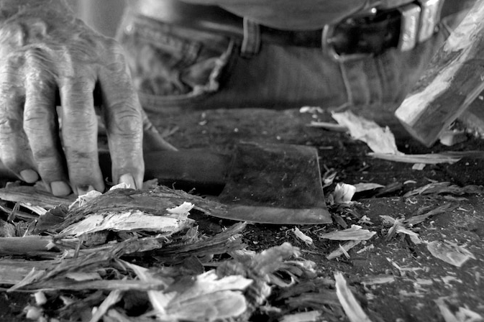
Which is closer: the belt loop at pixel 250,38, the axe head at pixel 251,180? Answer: The axe head is closer.
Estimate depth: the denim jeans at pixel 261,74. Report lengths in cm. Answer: It's about 89.6 centimetres away.
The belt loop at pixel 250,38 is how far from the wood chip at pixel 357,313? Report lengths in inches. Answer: Looks like 17.9 inches.
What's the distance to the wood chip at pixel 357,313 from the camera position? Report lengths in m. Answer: Estimated at 0.472 metres.
